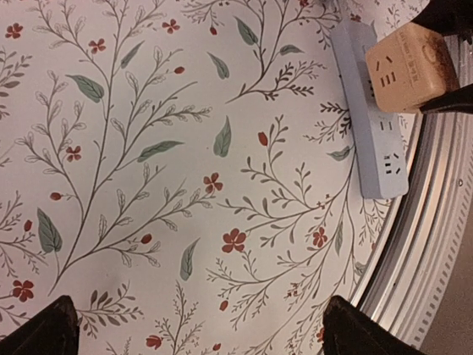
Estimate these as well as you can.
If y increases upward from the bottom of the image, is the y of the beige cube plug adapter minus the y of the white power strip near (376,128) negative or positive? positive
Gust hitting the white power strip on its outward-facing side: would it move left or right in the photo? left
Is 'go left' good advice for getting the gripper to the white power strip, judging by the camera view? no
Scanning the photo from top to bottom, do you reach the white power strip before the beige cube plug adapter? no
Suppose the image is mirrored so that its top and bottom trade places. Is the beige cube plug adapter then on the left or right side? right
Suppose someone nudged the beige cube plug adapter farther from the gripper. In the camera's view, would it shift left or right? right
